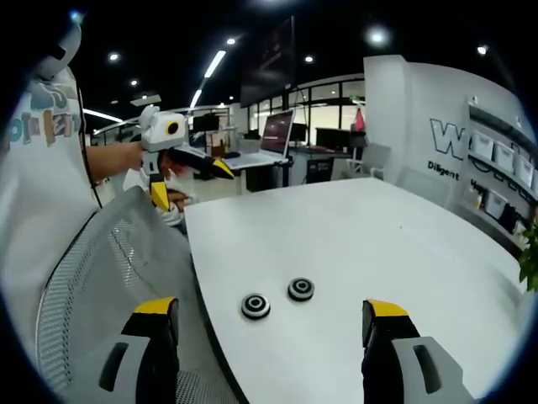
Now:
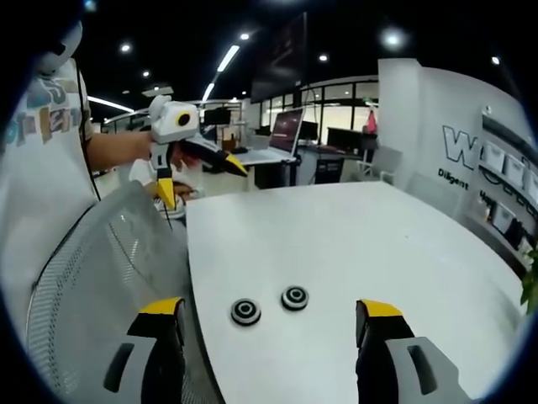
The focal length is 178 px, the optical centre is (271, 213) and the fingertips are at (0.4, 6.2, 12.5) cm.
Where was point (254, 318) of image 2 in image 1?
[264, 312]
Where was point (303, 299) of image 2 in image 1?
[309, 289]
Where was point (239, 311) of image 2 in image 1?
[249, 306]
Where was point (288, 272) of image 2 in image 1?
[291, 266]
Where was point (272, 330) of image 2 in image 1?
[281, 323]
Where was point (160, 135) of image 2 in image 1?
[150, 143]
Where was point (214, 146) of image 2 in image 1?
[202, 152]
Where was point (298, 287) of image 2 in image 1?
[303, 279]
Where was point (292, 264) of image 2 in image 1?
[294, 259]
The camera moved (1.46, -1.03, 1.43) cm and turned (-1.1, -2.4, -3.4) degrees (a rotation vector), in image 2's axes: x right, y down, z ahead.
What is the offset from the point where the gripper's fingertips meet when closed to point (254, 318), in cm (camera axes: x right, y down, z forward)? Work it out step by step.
Same point in image 1: (264, 312)
Lens distortion: noticeable, but triangulation still works here
With the camera's turn undone = (264, 312) rotated by (1.1, 2.4, 3.4) degrees = (266, 307)
Disparity in x = 266 - 254 = 12 px
Pixels from centre = 266 - 271 = -5 px
Depth = (focal length × move right - pixels from centre × move ahead) / disparity = (178 × 1.46 - (-5) × 1.43) / 12 = (259.88 - (-7.15)) / 12 = 267.03 / 12 = 22.3 cm
Right of the camera ≈ -2.3 cm
Down from the camera ≈ 15.2 cm
Offset = (right, down, depth) - fingertips = (-2.3, 15.2, 22.3) - (0.4, 6.2, 12.5) = (-2.7, 9.0, 9.8) cm
Between the fingers? no
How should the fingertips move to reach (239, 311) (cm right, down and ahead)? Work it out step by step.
Same point in image 1: (249, 306)
Lens distortion: too large to triangulate
Depth ≈ 22.1 cm
Right of the camera ≈ -4.5 cm
Down from the camera ≈ 13.9 cm
Offset = (right, down, depth) - fingertips = (-4.5, 13.9, 22.1) - (0.4, 6.2, 12.5) = (-4.9, 7.7, 9.6) cm
Between the fingers? no
